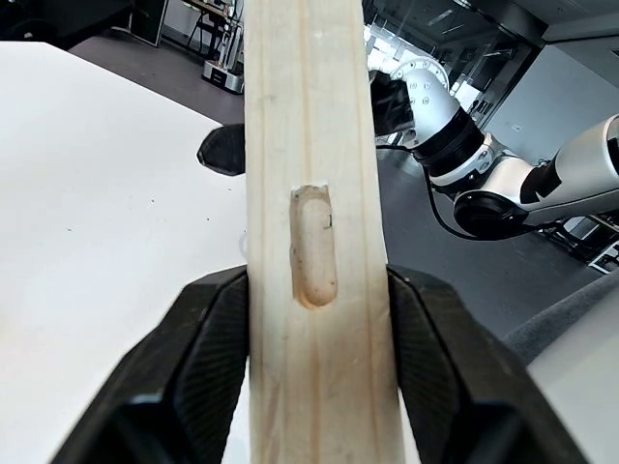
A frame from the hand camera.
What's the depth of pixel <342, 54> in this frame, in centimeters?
about 9.7cm
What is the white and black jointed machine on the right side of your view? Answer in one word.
Robot
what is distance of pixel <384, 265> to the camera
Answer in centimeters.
about 8.2cm
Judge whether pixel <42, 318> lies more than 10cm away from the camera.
yes
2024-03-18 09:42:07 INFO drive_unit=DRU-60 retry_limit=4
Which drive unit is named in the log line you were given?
DRU-60
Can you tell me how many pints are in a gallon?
There are 8 pints in a gallon.
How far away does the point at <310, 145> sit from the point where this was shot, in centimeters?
about 9.2cm
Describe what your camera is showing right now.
A pale wooden board with a rounded slot cut into it is held between two black gripper fingers above a white surface, with a white and black robot arm in the background.
